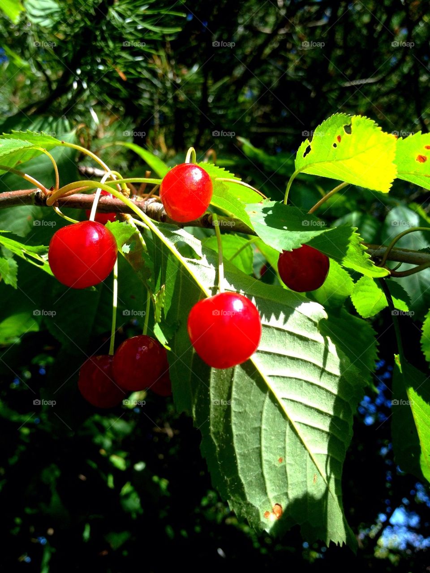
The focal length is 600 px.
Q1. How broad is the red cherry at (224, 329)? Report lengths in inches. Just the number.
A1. 0.7

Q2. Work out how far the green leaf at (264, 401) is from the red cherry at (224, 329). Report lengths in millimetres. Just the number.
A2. 34

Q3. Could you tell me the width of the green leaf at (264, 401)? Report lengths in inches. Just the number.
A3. 1.7

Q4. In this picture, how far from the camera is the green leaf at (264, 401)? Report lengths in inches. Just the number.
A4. 6.3

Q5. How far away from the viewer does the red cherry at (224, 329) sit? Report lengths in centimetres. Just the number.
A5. 13.5

